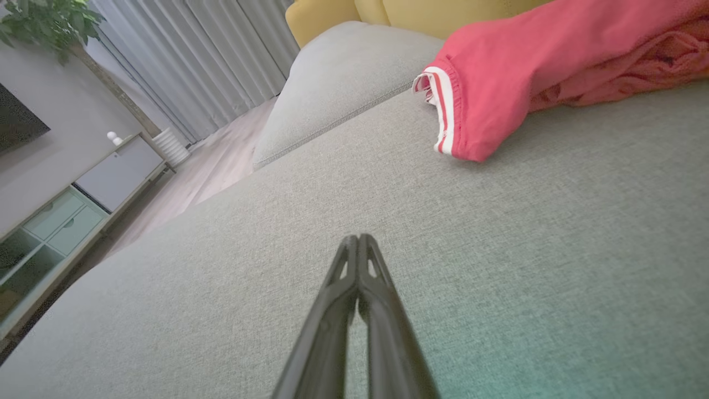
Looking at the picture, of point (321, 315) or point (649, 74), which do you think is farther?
point (649, 74)

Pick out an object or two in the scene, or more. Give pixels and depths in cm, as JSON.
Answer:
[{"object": "garment", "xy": [542, 72], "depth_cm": 16.9}, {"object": "low cabinet", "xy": [67, 211], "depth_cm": 178.6}]

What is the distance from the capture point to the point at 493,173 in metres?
0.187

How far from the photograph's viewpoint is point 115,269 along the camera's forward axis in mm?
409

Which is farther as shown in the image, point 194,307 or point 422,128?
point 422,128

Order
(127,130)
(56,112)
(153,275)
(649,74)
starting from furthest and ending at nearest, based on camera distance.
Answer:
(127,130) → (56,112) → (153,275) → (649,74)

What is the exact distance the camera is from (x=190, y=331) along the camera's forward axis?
8.36 inches

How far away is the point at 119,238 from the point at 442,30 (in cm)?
257.6

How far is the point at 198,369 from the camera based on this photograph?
0.606 ft

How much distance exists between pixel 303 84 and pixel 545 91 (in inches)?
31.26

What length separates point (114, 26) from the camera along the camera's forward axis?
9.585 ft

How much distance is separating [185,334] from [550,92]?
32.6 cm

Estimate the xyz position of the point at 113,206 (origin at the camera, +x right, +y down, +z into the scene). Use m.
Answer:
(-1.908, -0.110, 2.100)

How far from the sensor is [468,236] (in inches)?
6.41

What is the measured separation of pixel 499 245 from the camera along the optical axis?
0.151 m

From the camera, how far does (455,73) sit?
0.217 metres

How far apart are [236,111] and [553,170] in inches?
163.80

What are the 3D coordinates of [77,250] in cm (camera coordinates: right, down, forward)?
(-188.0, 20.0, 177.2)
